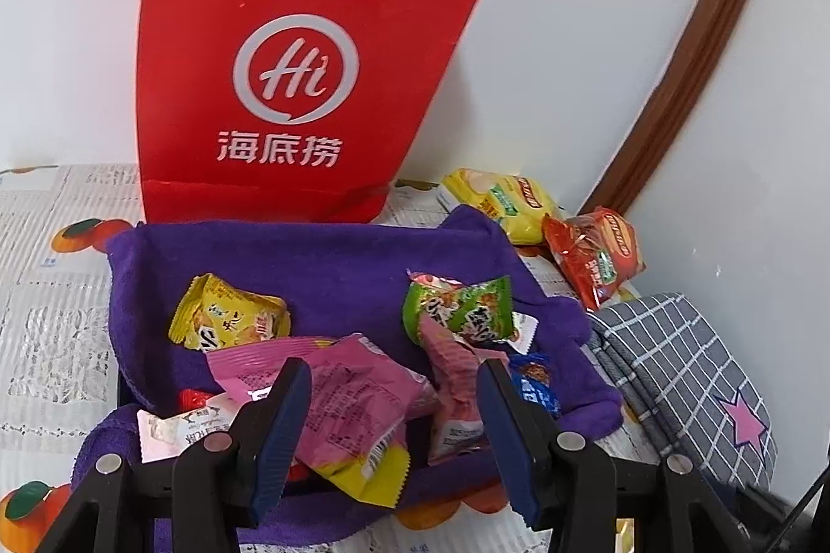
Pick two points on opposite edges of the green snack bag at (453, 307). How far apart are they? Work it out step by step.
Actual size ≈ 8.3 cm
Edge pixels: (403, 307), (511, 307)
Size in the image = 511 - 403 = 108 px
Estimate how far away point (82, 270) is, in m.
0.231
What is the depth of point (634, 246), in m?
0.470
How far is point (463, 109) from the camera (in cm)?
44.4
